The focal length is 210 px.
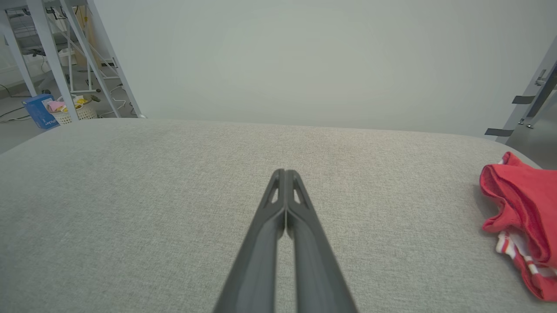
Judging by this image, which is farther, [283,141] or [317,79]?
[317,79]

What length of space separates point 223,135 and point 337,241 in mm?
291

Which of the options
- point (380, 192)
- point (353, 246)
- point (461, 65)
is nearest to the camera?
point (353, 246)

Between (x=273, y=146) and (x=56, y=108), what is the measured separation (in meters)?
1.755

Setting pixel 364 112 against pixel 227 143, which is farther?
pixel 364 112

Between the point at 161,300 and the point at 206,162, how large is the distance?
0.194 m

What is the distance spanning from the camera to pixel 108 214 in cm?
26.4

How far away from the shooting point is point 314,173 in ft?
1.013

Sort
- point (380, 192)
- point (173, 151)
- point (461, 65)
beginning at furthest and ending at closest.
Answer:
point (461, 65) → point (173, 151) → point (380, 192)

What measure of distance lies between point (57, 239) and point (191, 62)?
0.563 metres

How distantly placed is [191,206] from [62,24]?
3.137 m

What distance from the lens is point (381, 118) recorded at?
607mm

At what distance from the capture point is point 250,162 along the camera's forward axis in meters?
0.335

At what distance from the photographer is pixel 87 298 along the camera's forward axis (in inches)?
7.49

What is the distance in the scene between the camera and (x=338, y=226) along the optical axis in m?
0.235

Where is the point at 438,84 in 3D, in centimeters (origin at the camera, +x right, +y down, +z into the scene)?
(40.7, -18.0, 52.4)

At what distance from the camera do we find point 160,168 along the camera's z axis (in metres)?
0.333

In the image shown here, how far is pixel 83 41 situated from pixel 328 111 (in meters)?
1.492

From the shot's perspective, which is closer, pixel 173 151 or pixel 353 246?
pixel 353 246

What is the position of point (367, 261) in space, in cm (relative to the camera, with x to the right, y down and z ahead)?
(8.7, 10.2, 20.4)

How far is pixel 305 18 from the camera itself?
50.9 centimetres

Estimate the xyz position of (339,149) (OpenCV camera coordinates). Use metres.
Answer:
(0.106, -0.011, 0.362)

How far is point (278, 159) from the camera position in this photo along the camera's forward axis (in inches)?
13.44
